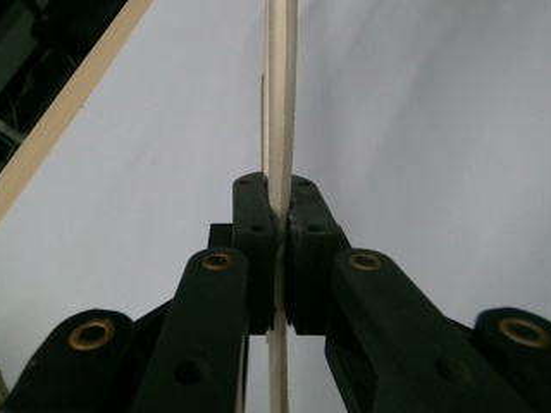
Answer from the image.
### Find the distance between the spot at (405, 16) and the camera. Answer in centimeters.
26.6 centimeters

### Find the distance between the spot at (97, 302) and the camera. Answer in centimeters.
26.1 centimeters

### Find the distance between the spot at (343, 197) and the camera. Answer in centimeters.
22.7 centimeters

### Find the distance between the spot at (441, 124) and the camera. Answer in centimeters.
22.4 centimeters

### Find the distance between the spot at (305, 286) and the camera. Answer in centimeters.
8.5 centimeters

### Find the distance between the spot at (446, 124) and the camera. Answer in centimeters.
22.2 centimeters

